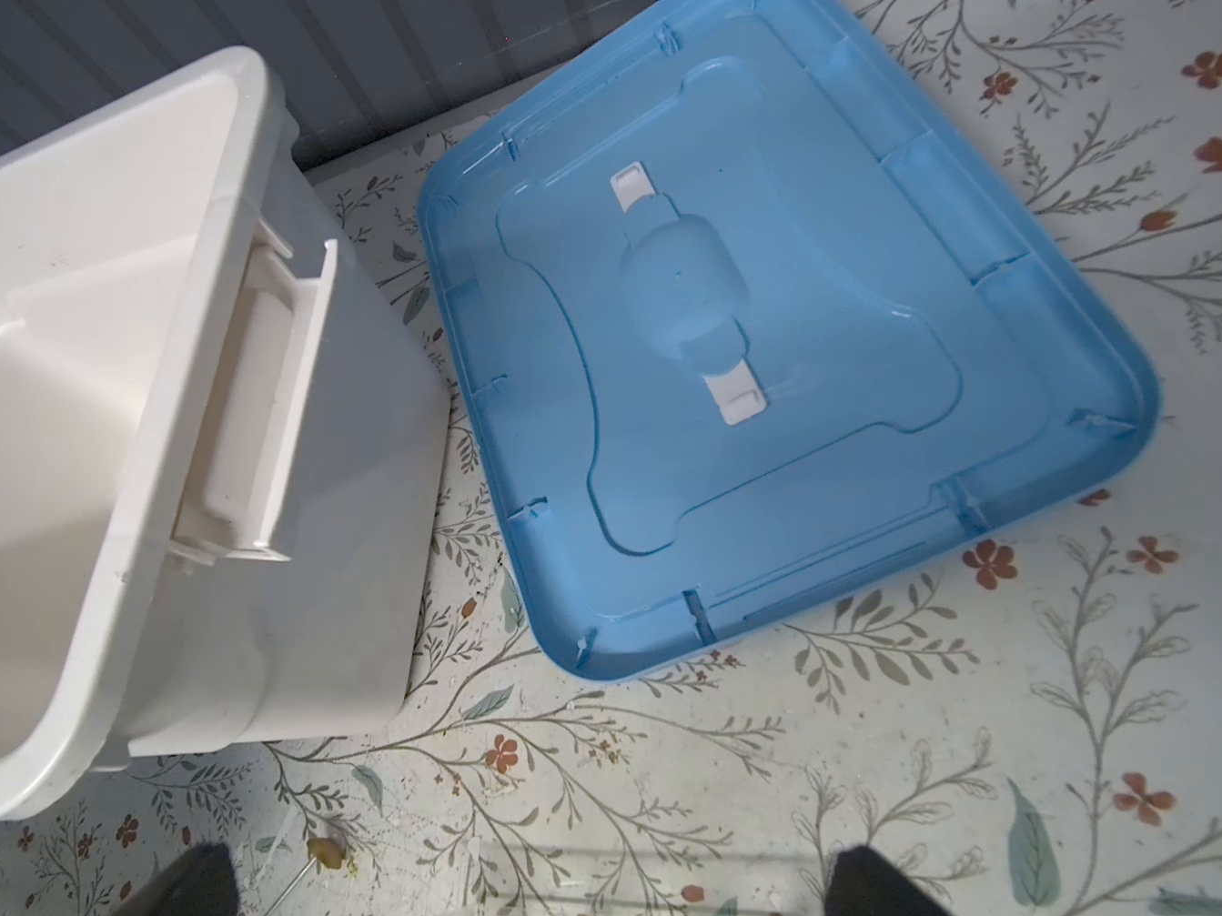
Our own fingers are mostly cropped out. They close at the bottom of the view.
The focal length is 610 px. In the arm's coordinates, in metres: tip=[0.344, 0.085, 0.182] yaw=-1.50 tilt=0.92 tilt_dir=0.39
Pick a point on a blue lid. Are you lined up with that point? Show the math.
Blue lid: at (792, 361)
Where the gripper would land if lowered vertically: (692, 829)
Error right in the picture ≈ 0.065 m
Error up in the picture ≈ 0.180 m
Picture right, in the arm's axes = (cos(yaw), sin(yaw)) = (cos(-1.50), sin(-1.50)) = (0.071, -0.997)
Picture up, in the arm's axes = (-sin(yaw), cos(yaw)) = (0.997, 0.071)
Move = error right × picture right + error up × picture up = 0.065 × (0.071, -0.997) + 0.180 × (0.997, 0.071) = (0.184, -0.052) m
Goal = tip + move = (0.344, 0.085) + (0.184, -0.052) = (0.528, 0.033) m
Length of the move = √(0.184² + (-0.052)²) = 0.191 m
Lined up (within 0.02 m)? 0.191 ≥ 0.02, so no
